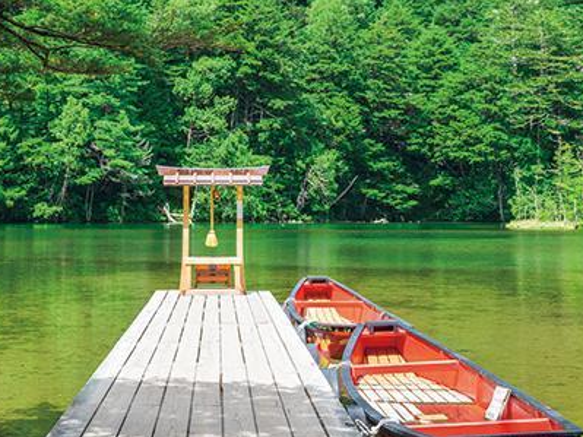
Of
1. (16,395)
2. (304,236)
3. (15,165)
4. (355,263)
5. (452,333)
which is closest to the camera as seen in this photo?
(16,395)

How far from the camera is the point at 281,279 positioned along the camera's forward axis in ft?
64.5

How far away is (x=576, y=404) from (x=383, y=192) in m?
50.4

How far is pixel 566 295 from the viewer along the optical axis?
57.7ft

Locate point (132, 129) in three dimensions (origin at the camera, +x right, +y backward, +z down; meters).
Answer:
(-8.70, -48.48, -4.87)

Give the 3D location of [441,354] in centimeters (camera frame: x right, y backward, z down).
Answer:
(134, -822, 121)

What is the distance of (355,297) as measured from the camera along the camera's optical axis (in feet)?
40.9

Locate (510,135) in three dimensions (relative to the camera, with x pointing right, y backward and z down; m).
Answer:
(13.86, -58.42, -5.31)

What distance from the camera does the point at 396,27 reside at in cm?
6261

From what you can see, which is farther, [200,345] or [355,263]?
[355,263]

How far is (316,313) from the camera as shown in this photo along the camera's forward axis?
12.4 m

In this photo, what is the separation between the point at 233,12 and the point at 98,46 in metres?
49.7

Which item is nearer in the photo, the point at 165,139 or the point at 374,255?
the point at 374,255

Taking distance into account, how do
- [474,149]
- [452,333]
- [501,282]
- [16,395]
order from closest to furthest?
[16,395] < [452,333] < [501,282] < [474,149]

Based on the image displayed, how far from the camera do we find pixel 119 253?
2664 centimetres

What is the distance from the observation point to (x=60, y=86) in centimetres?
4708

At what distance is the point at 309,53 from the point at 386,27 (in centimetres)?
650

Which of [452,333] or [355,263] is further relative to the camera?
[355,263]

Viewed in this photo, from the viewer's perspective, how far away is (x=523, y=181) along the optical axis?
188 ft

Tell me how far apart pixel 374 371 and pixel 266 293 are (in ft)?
19.7

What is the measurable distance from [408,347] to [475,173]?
171 ft

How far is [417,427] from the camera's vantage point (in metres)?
5.80

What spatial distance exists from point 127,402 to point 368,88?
54341 mm
